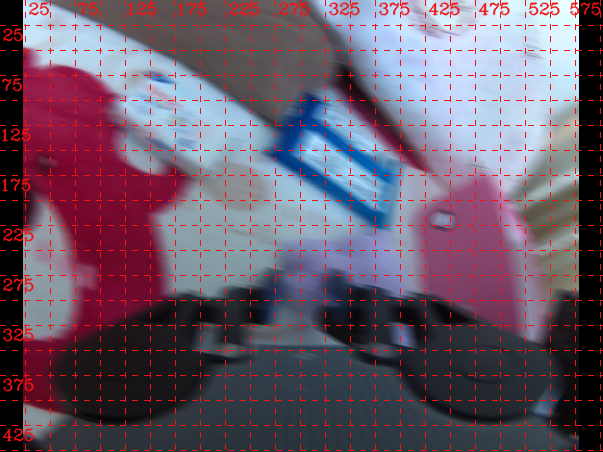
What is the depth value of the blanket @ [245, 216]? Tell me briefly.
The range from the camera to the blanket @ [245, 216] is 6.7in.
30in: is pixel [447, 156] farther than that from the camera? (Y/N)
N
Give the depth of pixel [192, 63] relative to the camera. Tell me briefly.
Along the camera's viewing axis, pixel [192, 63] is 6.6in out.
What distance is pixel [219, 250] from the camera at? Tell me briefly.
Pixel [219, 250] lies at roughly 5.9in from the camera.
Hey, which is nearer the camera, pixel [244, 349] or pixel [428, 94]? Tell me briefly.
In the comparison between pixel [244, 349] and pixel [428, 94], the closer to the camera is pixel [244, 349].
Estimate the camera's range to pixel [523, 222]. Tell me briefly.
The estimated depth of pixel [523, 222] from the camera is 23.2in.
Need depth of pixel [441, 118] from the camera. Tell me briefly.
The camera sees pixel [441, 118] at a depth of 10.6in.
